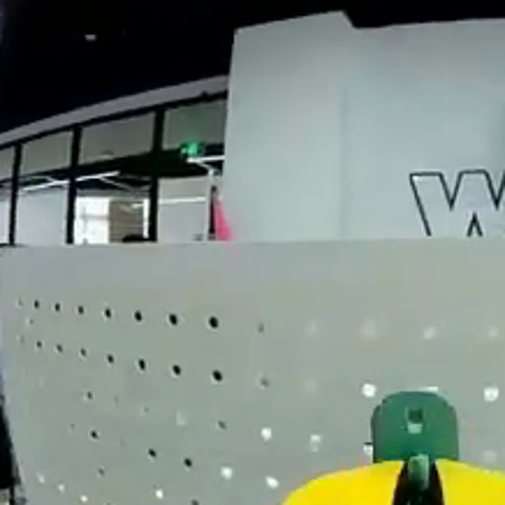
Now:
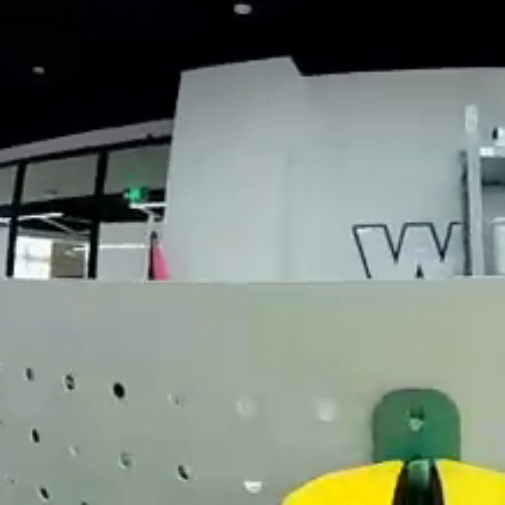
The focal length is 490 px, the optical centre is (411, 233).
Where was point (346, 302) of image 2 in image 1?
[378, 263]
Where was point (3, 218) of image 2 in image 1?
[63, 181]
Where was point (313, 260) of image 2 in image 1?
[371, 209]
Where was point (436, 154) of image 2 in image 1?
[489, 103]
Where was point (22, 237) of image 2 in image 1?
[80, 198]
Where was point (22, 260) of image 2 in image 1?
[80, 221]
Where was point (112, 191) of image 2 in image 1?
[170, 146]
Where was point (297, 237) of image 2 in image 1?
[355, 186]
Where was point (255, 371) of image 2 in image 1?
[317, 303]
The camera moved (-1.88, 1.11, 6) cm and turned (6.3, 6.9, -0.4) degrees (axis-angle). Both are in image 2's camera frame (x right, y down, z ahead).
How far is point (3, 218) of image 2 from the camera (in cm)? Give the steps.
Match in image 1: (63, 181)
Lens distortion: too large to triangulate
Depth: about 330.7 cm
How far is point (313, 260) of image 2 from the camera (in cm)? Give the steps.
Match in image 1: (371, 209)
Lens distortion: small
Corrected for the turn = (371, 209) rotated by (-6.3, -6.9, 0.4) degrees = (311, 263)
Shift in y = 263 - 260 = 3 px, too small to triangulate
Depth: about 267.5 cm
